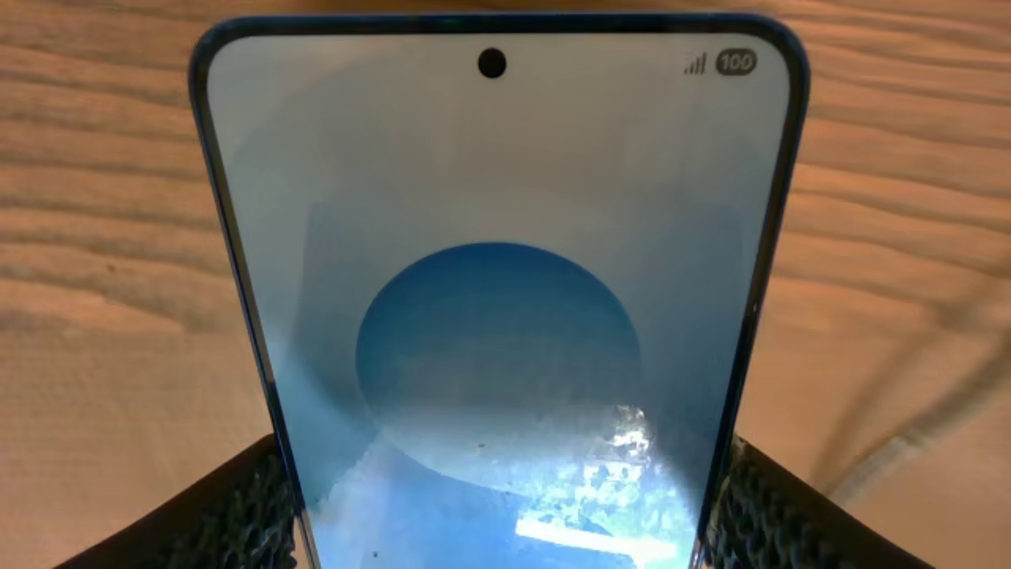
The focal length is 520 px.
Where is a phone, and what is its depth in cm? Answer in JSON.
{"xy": [499, 179], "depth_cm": 6.6}
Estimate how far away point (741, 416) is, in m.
0.175
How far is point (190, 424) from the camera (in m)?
0.160
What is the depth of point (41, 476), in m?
0.161
